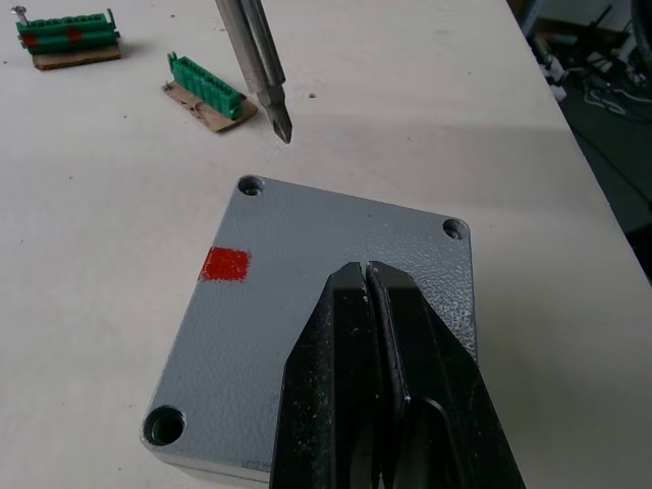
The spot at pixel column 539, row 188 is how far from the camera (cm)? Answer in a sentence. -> Measured from the camera, the spot at pixel column 539, row 188 is 21.9 cm away.
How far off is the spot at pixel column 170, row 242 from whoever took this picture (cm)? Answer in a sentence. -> Looking through the camera, the spot at pixel column 170, row 242 is about 16.8 cm away.
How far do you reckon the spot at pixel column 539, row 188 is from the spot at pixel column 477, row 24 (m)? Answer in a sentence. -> In the real scene, the spot at pixel column 539, row 188 and the spot at pixel column 477, row 24 are separated by 0.176 m, point to point.
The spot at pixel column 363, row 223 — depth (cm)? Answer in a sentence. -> The spot at pixel column 363, row 223 has a depth from the camera of 11.6 cm.
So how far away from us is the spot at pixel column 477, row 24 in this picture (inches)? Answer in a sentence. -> From the lens, the spot at pixel column 477, row 24 is about 12.5 in away.
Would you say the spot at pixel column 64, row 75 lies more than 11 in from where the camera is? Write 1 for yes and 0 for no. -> 0
